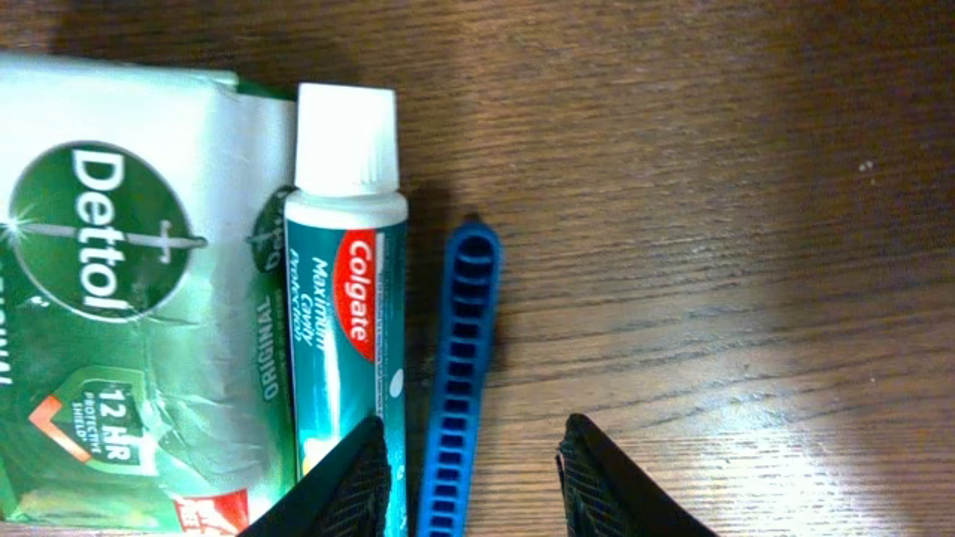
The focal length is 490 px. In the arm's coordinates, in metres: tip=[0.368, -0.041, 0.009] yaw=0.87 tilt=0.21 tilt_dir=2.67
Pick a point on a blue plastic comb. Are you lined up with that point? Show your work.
Blue plastic comb: at (475, 254)
Going straight down, the gripper lands at: (477, 407)
Gap right in the image: about -0.001 m
Gap up in the image: about 0.035 m
Image right, in the arm's axes = (cos(yaw), sin(yaw)) = (cos(0.87), sin(0.87)) = (0.645, 0.764)
Image up, in the arm's axes = (-sin(yaw), cos(yaw)) = (-0.764, 0.645)
Move = gap right * image right + gap up * image up = -0.001 * (0.645, 0.764) + 0.035 * (-0.764, 0.645) = (-0.027, 0.022) m
New position = tip + move = (0.368, -0.041) + (-0.027, 0.022) = (0.341, -0.019) m
Distance to move = sqrt((-0.027)^2 + 0.022^2) = 0.035 m
Lined up (within 0.02 m)? 0.035 >= 0.02, so no
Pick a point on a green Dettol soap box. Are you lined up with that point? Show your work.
Green Dettol soap box: at (146, 433)
Going straight down, the gripper lands at: (477, 407)
Gap right in the image: about -0.056 m
Gap up in the image: about 0.008 m (measured in the arm's xy plane; from this camera angle, the point appears below the landing spot)
Image right, in the arm's axes = (cos(yaw), sin(yaw)) = (cos(0.87), sin(0.87)) = (0.645, 0.764)
Image up, in the arm's axes = (-sin(yaw), cos(yaw)) = (-0.764, 0.645)
Move = gap right * image right + gap up * image up = -0.056 * (0.645, 0.764) + 0.008 * (-0.764, 0.645) = (-0.042, -0.038) m
New position = tip + move = (0.368, -0.041) + (-0.042, -0.038) = (0.326, -0.079) m
Distance to move = sqrt((-0.042)^2 + (-0.038)^2) = 0.057 m
Lined up (within 0.02 m)? 0.057 >= 0.02, so no
